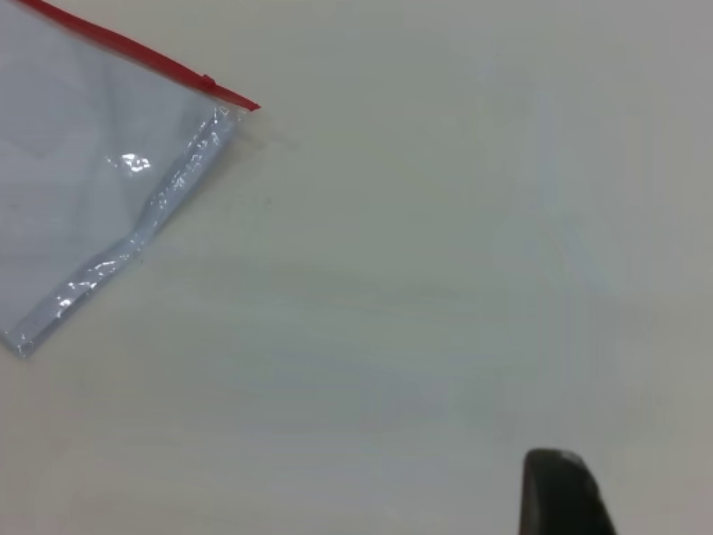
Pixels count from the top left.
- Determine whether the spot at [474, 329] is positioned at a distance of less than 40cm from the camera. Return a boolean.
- False
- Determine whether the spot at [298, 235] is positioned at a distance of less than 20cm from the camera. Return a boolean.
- False
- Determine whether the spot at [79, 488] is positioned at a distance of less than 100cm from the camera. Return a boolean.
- True
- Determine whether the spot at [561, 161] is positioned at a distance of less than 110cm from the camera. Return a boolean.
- True
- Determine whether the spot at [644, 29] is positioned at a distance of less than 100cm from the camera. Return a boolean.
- True
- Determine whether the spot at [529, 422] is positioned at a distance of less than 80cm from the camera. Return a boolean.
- True
